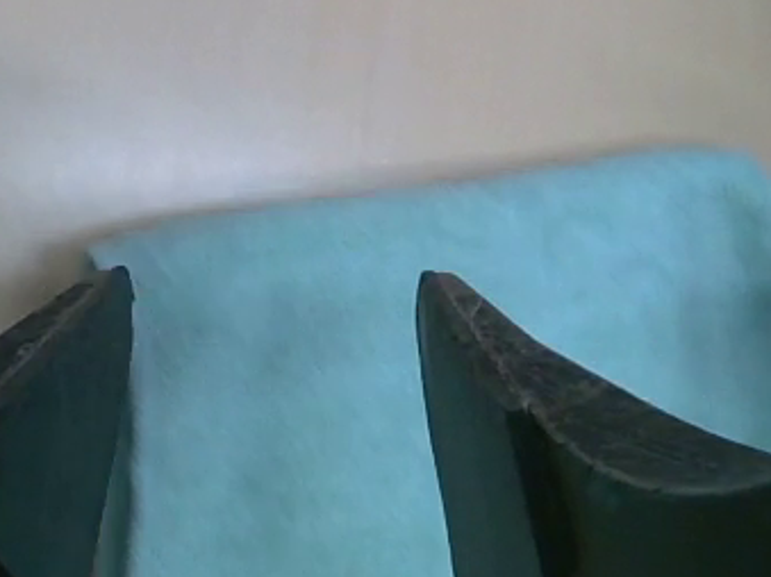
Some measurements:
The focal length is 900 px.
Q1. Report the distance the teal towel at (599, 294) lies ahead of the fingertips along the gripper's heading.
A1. 65 millimetres

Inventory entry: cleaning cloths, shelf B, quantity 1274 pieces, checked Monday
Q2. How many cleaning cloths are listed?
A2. 1274 pieces

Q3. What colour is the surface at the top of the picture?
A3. The surface is a pale greyish beige.

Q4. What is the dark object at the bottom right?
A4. A gripper finger

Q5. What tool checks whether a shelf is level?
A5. A spirit level

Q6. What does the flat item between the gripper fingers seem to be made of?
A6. Soft, fuzzy fabric

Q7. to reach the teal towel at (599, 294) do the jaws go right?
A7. yes

